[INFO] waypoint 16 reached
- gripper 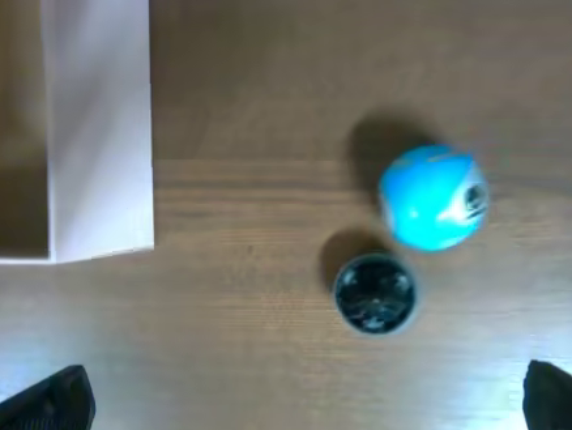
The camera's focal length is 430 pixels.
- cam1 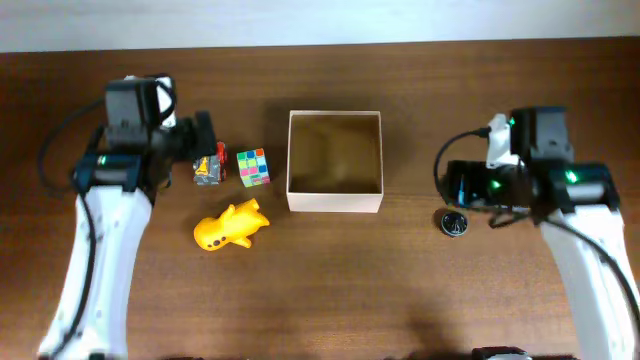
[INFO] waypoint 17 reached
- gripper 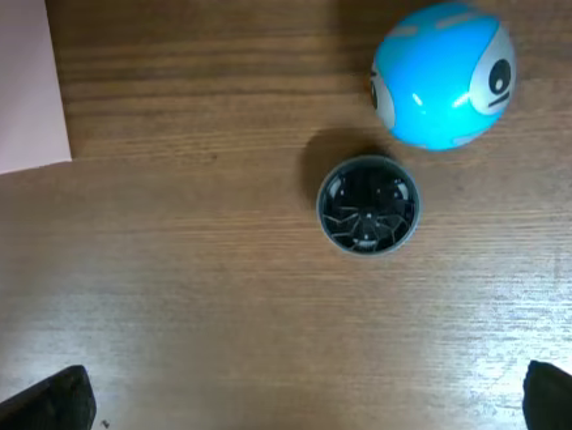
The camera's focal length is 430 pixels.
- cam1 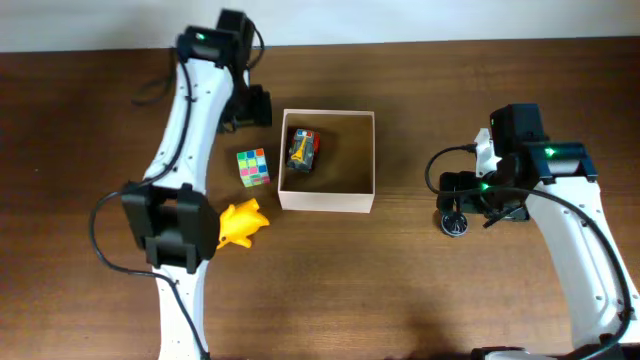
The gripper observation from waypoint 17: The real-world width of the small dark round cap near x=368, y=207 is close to 2.0 inches.
